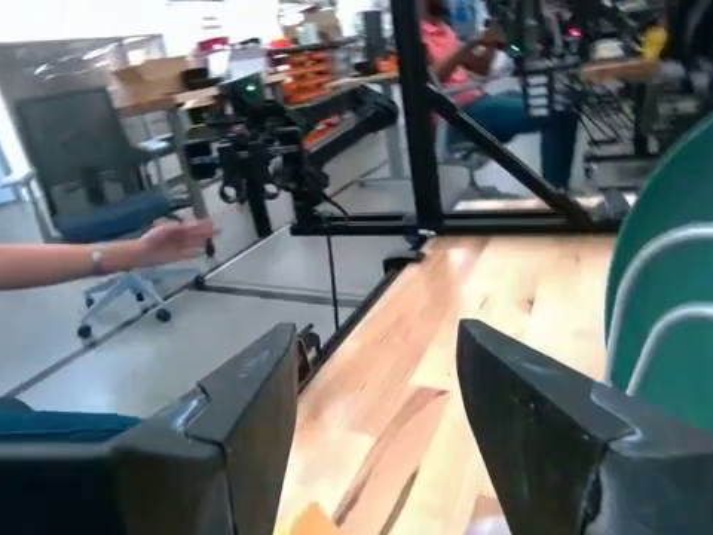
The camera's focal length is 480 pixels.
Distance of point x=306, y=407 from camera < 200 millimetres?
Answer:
No.
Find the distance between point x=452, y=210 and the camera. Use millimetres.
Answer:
863
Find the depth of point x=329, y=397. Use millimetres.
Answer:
462
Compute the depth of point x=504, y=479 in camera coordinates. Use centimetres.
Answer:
8.5
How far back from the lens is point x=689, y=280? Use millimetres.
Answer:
259
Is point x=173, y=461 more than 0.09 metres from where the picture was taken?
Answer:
No.
